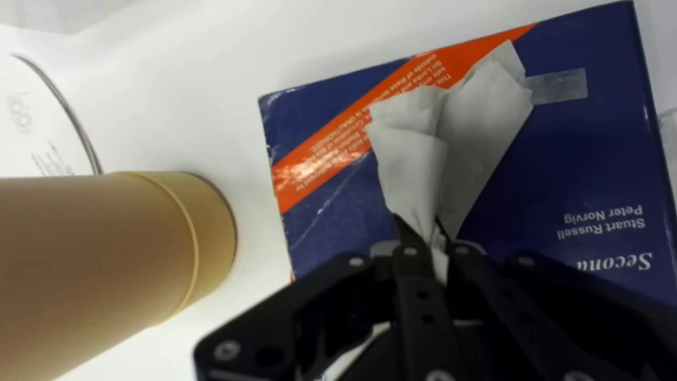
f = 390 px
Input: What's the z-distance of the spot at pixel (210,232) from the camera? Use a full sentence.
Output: The spot at pixel (210,232) sits 9.4 inches from the camera.
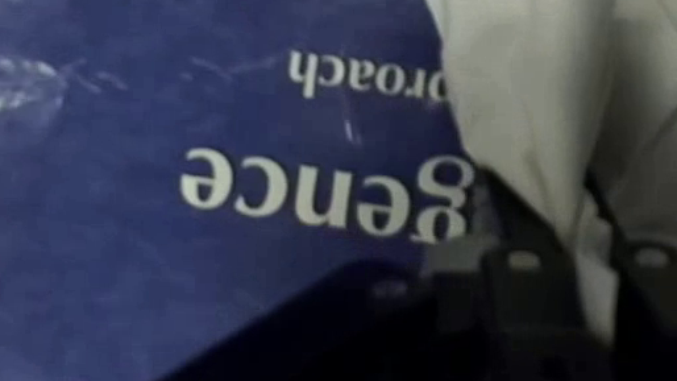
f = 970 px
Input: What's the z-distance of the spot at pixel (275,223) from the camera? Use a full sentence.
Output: The spot at pixel (275,223) sits 7.2 inches from the camera.
